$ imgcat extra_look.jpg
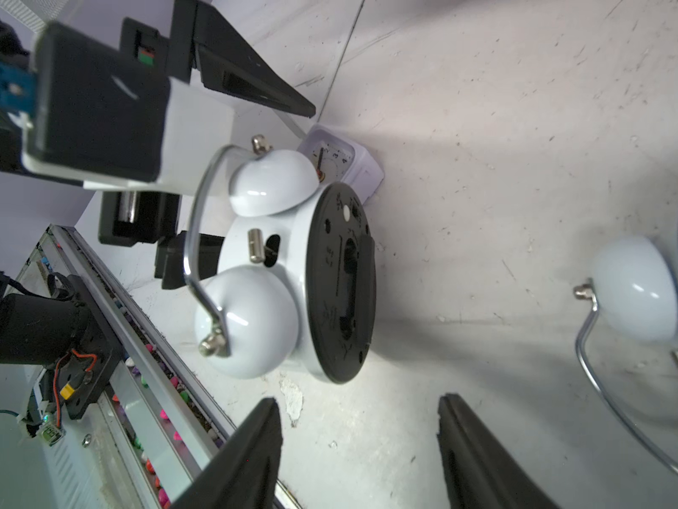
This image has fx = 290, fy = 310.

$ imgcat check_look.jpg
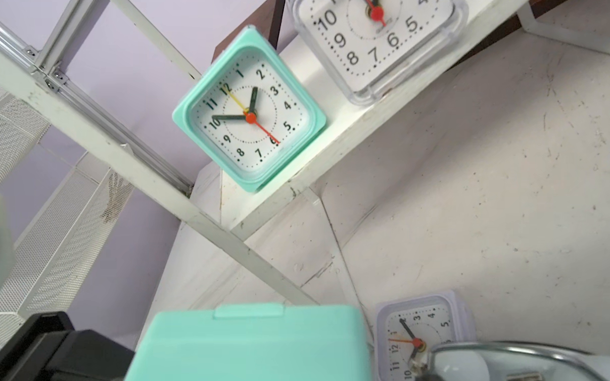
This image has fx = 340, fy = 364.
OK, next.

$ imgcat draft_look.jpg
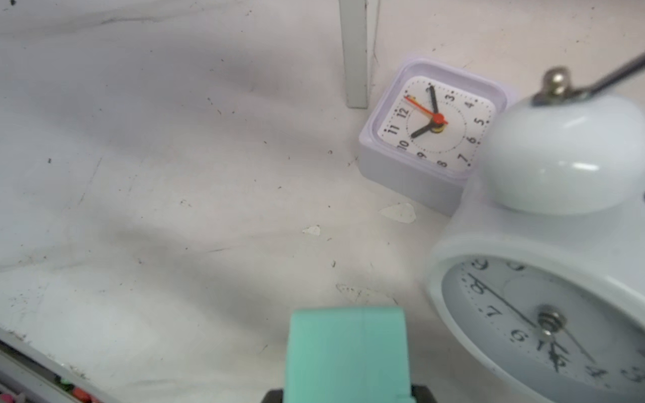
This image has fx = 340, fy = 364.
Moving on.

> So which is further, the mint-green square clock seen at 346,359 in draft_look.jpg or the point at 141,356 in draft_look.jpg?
the point at 141,356 in draft_look.jpg
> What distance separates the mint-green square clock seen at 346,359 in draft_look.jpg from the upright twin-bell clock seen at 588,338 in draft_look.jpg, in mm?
about 75 millimetres
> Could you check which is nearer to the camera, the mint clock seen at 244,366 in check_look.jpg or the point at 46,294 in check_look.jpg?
the mint clock seen at 244,366 in check_look.jpg
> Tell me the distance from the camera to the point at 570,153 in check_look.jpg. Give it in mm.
about 276 millimetres
